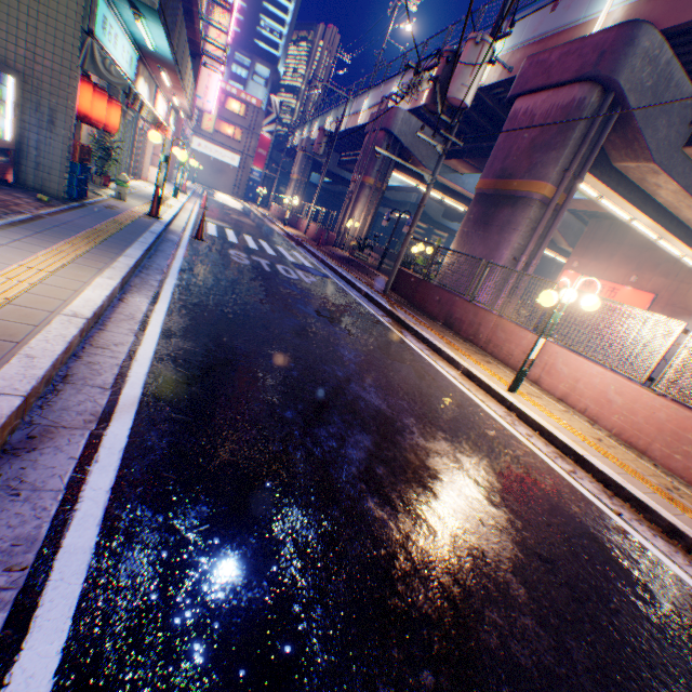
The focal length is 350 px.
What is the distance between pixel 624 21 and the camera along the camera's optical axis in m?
10.2

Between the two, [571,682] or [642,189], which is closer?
[571,682]

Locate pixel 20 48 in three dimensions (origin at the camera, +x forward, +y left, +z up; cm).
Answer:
(655, 618, 564)

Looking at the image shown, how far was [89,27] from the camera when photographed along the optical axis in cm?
678

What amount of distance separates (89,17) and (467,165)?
20250 mm

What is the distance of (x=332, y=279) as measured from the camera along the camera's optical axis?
509 inches

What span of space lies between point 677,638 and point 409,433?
2604mm

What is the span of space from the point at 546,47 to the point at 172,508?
58.7 ft

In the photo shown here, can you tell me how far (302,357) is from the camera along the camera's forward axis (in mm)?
5016

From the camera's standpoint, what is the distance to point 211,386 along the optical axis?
3467 millimetres

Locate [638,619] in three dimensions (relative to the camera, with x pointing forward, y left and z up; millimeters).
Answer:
(2693, -2277, -2125)

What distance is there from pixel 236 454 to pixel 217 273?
584 centimetres

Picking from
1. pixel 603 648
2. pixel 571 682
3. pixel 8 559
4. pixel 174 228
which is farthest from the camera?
pixel 174 228

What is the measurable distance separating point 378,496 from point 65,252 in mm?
5207

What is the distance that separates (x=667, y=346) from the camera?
19.2 ft

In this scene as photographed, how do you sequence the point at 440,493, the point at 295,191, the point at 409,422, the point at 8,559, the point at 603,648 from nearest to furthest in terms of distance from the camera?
the point at 8,559 < the point at 603,648 < the point at 440,493 < the point at 409,422 < the point at 295,191

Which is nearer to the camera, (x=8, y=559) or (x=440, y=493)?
(x=8, y=559)

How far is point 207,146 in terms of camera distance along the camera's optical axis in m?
46.3

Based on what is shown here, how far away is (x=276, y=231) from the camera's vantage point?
906 inches

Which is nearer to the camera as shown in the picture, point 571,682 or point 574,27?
point 571,682

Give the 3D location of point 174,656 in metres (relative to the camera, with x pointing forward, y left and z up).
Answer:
(1.48, 0.73, -1.33)

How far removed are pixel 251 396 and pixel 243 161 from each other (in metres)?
53.9

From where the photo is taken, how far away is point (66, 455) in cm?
215
